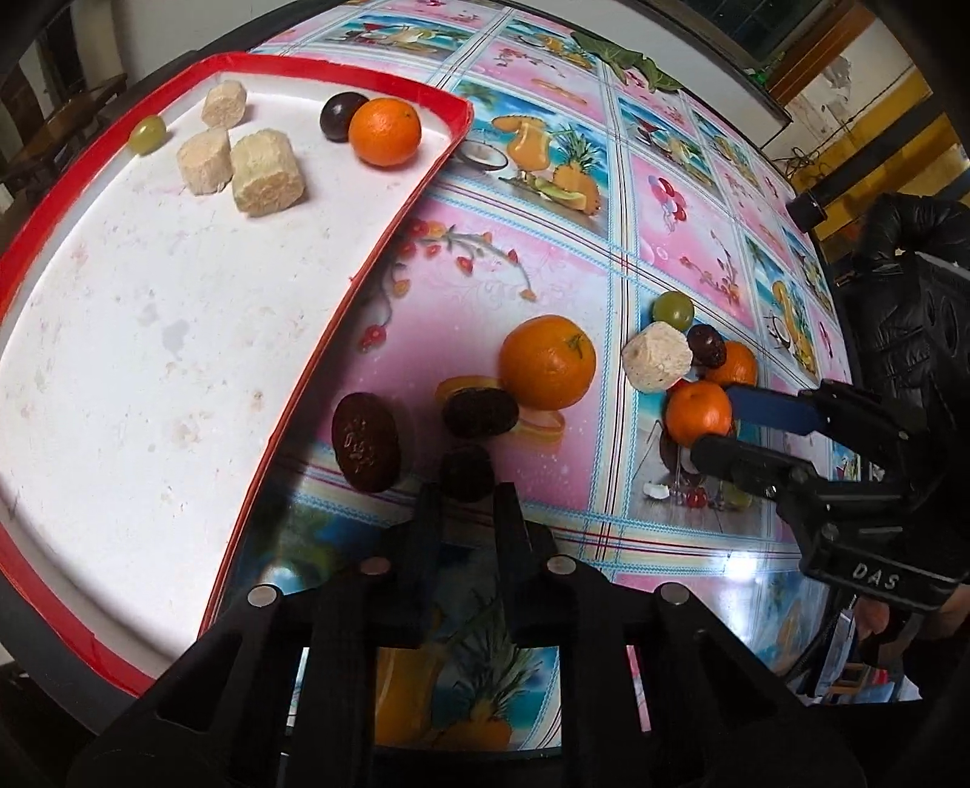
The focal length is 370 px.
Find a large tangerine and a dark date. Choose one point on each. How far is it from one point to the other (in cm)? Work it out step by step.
Large tangerine: at (546, 362), depth ~ 12.6 cm
Dark date: at (466, 473), depth ~ 12.2 cm
Difference across the image ~ 4.6 cm
Depth difference = 12.6 - 12.2 = 0.4 cm
Straight-line distance = sqrt(difference across the image**2 + depth difference**2) = sqrt(4.6**2 + 0.4**2) = 4.6 cm
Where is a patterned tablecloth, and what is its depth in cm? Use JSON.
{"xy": [545, 231], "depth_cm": 18.0}
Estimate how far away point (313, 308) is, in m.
0.13
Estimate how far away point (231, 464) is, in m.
0.11
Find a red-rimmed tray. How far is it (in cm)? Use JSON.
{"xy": [303, 293], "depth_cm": 13.3}
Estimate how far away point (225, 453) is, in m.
0.11
